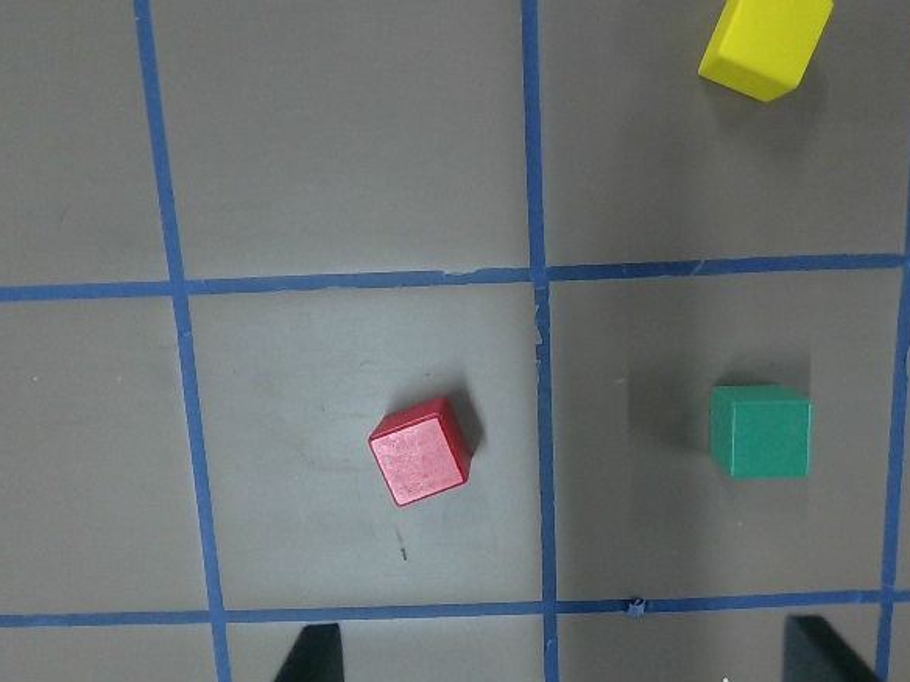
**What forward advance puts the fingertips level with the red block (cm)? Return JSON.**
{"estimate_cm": 28.8}

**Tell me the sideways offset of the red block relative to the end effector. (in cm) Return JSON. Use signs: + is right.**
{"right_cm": -6.1}

